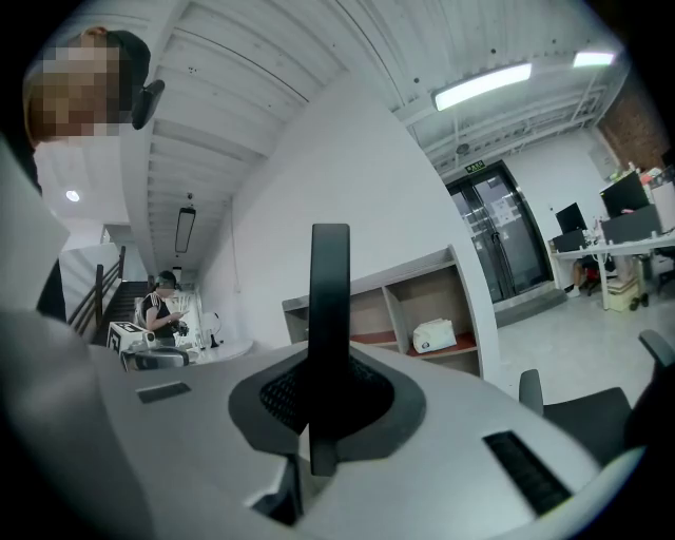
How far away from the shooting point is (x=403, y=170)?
2.041 feet

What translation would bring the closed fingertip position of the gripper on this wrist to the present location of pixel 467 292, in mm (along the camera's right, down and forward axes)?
(401, 27, 283)

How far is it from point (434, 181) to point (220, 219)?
117.41 inches

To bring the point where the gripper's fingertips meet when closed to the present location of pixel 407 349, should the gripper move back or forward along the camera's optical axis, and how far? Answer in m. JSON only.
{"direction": "forward", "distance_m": 0.438}

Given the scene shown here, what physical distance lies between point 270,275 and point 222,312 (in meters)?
1.76

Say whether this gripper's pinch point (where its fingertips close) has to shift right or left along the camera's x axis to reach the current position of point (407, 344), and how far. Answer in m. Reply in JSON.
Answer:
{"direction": "right", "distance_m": 0.296}

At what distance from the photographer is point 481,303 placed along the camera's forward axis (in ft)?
1.46

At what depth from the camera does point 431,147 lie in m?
1.67

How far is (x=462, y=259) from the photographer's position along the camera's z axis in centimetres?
49.4

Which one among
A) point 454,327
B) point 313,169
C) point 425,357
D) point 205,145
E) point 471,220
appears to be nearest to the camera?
point 425,357

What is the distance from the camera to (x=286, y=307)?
3.029ft

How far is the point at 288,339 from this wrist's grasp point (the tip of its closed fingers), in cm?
116.0

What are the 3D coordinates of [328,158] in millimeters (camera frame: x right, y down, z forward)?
(-39, -670, 887)

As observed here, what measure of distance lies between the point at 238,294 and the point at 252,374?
2.01 meters

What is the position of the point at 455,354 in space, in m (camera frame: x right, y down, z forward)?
(0.477, 0.354, 0.495)

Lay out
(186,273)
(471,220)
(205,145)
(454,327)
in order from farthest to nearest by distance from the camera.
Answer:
1. (186,273)
2. (471,220)
3. (205,145)
4. (454,327)

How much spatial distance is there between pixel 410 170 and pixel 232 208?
2.25 metres

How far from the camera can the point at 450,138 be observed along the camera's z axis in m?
1.47

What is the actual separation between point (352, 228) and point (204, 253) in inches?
161.53

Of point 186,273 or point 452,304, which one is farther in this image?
point 186,273

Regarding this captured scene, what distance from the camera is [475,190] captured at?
2070mm

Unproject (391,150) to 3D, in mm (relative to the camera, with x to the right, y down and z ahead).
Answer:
(276, -560, 649)

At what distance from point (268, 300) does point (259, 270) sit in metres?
0.29

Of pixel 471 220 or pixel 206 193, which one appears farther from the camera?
pixel 471 220

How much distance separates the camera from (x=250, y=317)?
151.5cm

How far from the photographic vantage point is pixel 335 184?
85.0 centimetres

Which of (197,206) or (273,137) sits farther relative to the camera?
(197,206)
